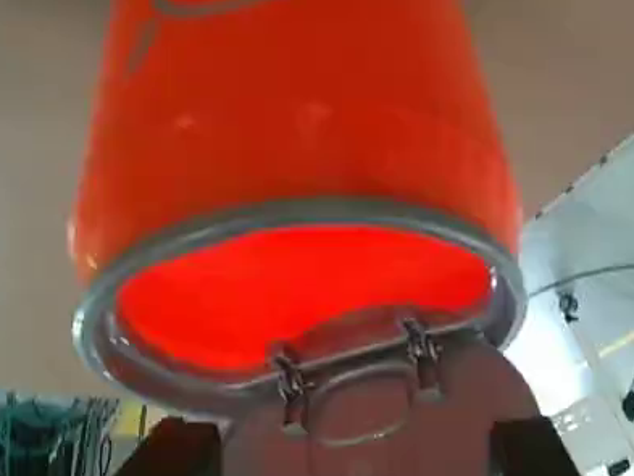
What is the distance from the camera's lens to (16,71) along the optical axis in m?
0.379

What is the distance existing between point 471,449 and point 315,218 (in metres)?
0.115

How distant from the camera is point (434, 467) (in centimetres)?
22.9

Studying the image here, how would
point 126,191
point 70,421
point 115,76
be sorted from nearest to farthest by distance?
point 126,191 < point 115,76 < point 70,421

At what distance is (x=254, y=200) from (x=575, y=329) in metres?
2.336

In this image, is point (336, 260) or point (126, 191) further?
point (336, 260)

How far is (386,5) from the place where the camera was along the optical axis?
8.83 inches

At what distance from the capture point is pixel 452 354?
258mm

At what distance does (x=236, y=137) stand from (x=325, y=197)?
0.034 meters

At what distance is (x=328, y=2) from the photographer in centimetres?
21.7

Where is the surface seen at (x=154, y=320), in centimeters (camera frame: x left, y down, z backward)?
(6.5, 3.3, -26.2)

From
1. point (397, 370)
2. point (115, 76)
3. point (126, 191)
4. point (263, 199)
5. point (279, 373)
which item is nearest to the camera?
point (263, 199)

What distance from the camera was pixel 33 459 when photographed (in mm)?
2372

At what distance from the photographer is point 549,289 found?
6.913ft

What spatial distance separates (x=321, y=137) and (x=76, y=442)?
246.7 centimetres

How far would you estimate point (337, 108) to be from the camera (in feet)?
0.622

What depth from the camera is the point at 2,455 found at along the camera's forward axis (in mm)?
2393

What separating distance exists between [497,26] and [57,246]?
36.9cm

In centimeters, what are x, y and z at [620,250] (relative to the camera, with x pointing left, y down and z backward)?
(-99.0, 4.2, -193.1)

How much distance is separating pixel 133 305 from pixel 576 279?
6.779 feet

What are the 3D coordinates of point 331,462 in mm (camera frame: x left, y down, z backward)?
(-6, 89, -250)

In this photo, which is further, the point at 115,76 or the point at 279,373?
the point at 279,373
